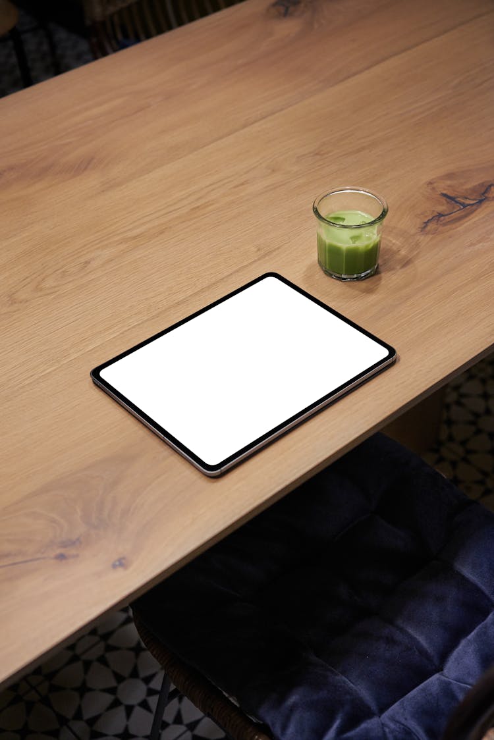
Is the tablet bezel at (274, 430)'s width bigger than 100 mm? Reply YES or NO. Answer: YES
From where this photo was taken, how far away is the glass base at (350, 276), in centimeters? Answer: The glass base at (350, 276) sits about 150.0 cm away.
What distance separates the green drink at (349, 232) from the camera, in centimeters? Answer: 148.3 cm or so.
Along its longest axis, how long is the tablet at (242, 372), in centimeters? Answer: Roughly 27.6 cm.
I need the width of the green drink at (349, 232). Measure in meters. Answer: Somewhere near 0.071 m.
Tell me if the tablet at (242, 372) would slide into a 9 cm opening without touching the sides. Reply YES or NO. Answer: NO
